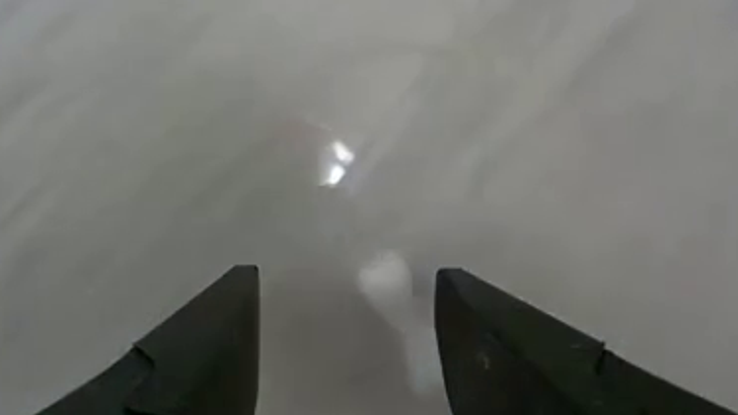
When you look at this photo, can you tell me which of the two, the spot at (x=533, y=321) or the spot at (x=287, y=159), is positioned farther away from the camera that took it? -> spot at (x=287, y=159)
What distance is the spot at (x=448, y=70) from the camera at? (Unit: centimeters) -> 12.3
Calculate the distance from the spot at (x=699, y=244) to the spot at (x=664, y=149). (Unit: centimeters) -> 2.0
